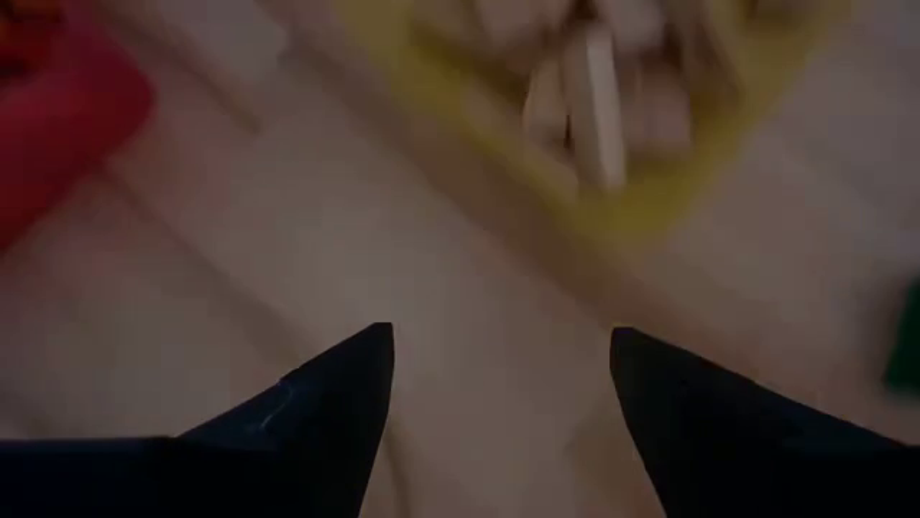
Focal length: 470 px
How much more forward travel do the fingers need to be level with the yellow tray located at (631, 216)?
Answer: It's 14.9 cm.
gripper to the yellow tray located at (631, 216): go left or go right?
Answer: Looks like right.
